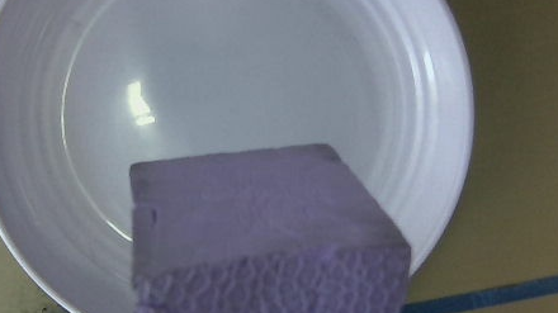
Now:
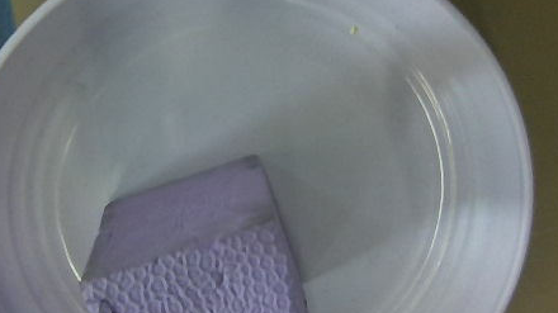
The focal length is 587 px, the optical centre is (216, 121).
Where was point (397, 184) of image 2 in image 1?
[360, 96]
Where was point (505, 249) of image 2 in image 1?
[456, 145]
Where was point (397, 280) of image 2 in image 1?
[366, 184]
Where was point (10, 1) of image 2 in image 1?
out of view
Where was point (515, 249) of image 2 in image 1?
[464, 143]
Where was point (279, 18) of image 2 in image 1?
out of view
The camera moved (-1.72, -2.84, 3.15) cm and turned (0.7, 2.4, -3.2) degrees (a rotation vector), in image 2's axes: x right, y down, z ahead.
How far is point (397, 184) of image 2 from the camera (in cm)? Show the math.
Match in image 1: (360, 96)
Lens distortion: small
Without the rotation = (360, 96) rotated by (-0.7, -2.4, 3.2) degrees = (335, 111)
Disparity in y = 111 − 184 = -73 px
Pixels from centre = 111 − 121 = -10 px
Depth = (focal length × move down − pixels from centre × move ahead) / disparity = (587 × (-2.84) − (-10) × 3.15) / (-73) = (-1667.08 − (-31.5)) / (-73) = -1635.58 / (-73) = 22.4 cm
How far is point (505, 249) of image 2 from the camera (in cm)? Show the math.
Match in image 1: (456, 145)
Lens distortion: small
Without the rotation = (456, 145) rotated by (-0.7, -2.4, 3.2) degrees = (426, 164)
Disparity in y = 164 − 249 = -85 px
Pixels from centre = 164 − 121 = 43 px
Depth = (focal length × move down − pixels from centre × move ahead) / disparity = (587 × (-2.84) − 43 × 3.15) / (-85) = (-1667.08 − 135.45) / (-85) = -1802.53 / (-85) = 21.2 cm
